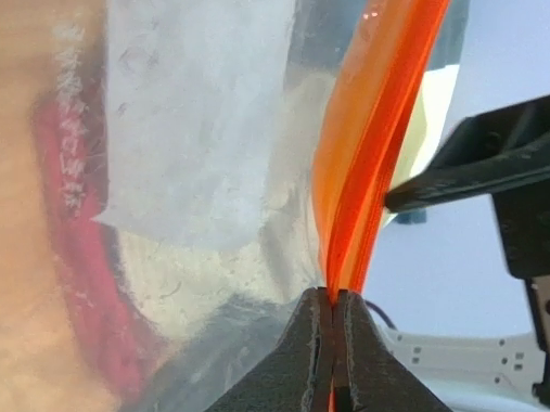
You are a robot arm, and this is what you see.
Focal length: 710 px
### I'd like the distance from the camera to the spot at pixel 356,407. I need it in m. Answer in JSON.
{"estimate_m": 0.085}

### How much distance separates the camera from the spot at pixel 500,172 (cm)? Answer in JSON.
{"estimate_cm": 18.7}

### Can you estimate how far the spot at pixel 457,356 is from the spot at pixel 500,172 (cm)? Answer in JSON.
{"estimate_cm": 47.0}

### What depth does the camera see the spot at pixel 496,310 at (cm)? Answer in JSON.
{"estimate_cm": 102.3}

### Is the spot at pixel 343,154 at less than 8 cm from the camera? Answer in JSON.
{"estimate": false}

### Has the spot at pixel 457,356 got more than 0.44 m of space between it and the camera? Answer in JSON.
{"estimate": true}

